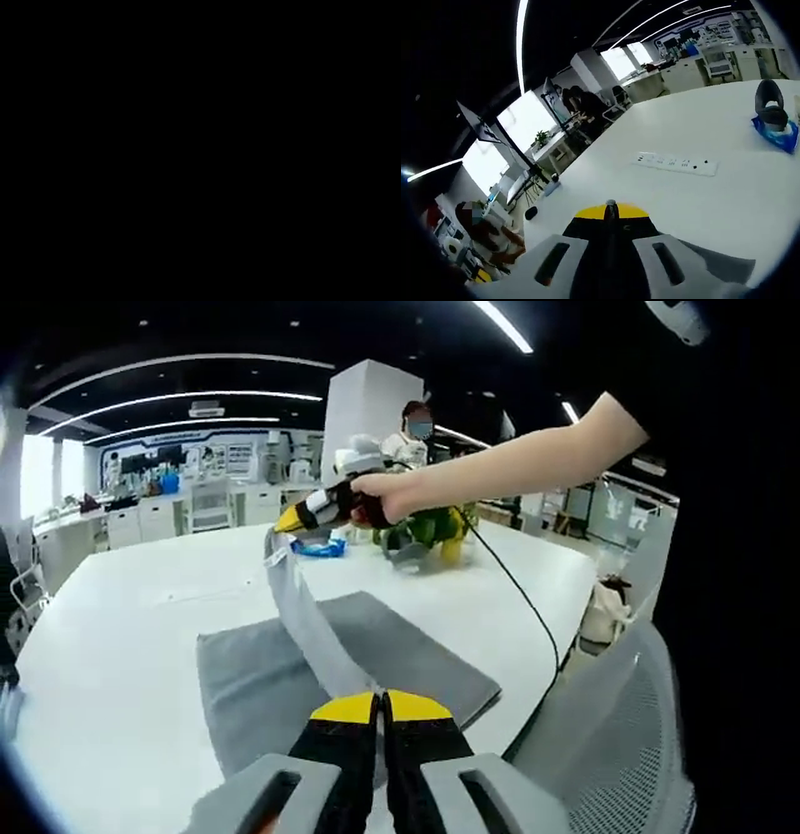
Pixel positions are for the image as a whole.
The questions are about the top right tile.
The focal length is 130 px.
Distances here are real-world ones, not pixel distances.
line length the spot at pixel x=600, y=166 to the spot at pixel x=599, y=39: 4.670 m
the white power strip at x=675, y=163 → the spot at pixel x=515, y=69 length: 3.791 m
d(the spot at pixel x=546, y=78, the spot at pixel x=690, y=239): 2.059 m
